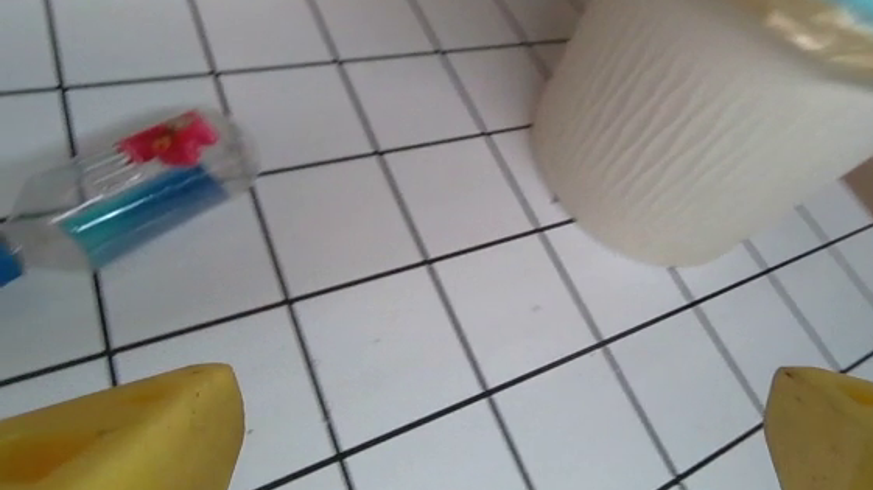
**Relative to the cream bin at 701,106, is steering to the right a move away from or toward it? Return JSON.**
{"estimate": "toward"}

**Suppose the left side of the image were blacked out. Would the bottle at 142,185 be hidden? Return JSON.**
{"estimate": "yes"}

